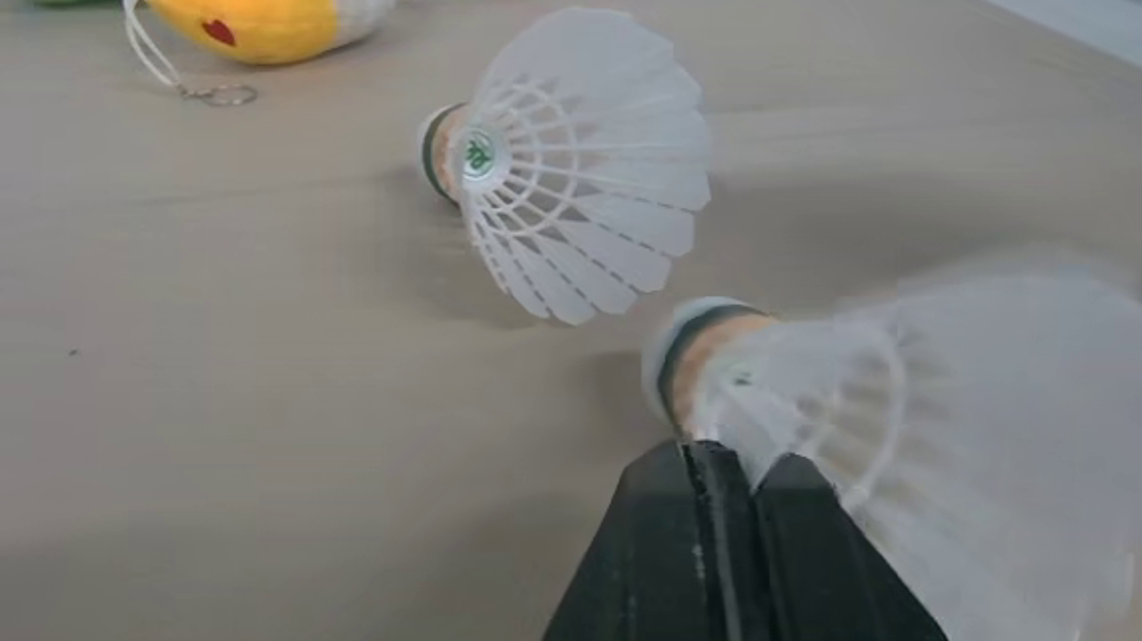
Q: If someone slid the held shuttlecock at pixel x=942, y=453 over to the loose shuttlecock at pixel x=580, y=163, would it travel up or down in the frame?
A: Up
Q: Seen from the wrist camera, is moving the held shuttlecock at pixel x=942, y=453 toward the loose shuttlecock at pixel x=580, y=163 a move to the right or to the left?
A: Left
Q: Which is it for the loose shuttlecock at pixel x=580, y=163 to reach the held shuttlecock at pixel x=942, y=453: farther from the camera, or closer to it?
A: Closer
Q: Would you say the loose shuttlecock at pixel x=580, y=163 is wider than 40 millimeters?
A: Yes
